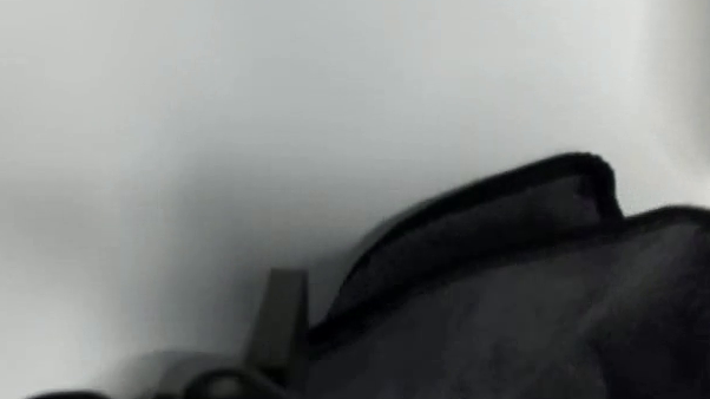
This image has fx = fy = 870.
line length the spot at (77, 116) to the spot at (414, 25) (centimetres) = 10.1
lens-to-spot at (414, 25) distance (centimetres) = 25.9
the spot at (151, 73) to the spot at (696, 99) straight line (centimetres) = 16.7
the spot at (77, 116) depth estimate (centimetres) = 24.3
